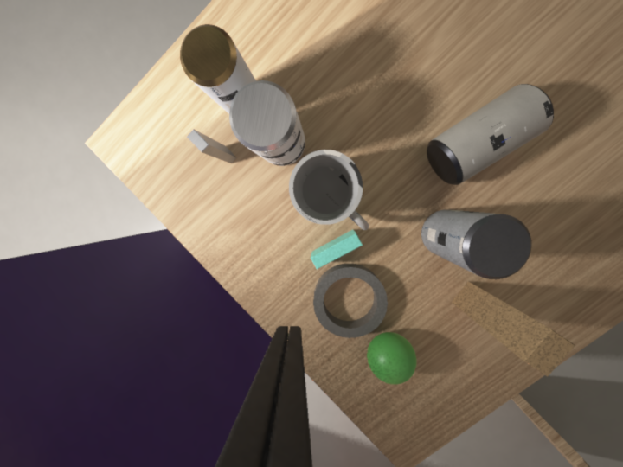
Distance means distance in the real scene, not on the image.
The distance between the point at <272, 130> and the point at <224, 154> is 112 millimetres.
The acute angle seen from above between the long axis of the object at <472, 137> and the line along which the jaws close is 33°.
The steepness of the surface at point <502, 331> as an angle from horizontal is 90°.
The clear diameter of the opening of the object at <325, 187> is 71 millimetres.
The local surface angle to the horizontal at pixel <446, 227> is 90°.
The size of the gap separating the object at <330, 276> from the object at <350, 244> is 18 millimetres.
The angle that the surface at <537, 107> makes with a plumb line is 89°.
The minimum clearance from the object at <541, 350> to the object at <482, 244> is 48 millimetres.
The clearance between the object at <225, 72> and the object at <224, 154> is 38 millimetres.
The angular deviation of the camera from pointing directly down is 8°.
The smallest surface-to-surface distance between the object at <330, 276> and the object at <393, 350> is 10 millimetres.
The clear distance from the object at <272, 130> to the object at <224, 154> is 36 millimetres.
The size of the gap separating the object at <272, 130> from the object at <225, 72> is 8 millimetres.
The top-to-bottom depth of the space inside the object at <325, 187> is 92 millimetres.
